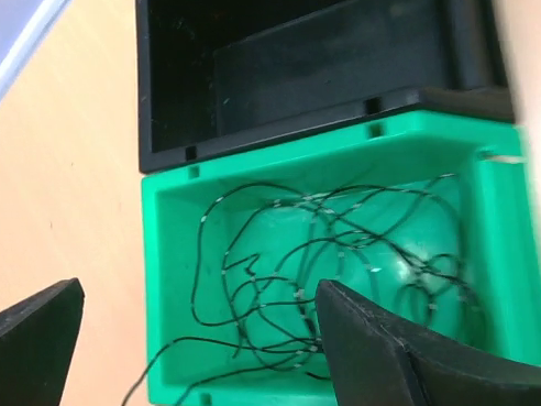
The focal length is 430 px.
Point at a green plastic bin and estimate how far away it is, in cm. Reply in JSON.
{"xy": [408, 149], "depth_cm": 19.2}
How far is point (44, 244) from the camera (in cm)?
39.4
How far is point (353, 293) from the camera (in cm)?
12.3
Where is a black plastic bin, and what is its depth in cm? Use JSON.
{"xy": [257, 58], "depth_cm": 29.9}
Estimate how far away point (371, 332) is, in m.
0.10
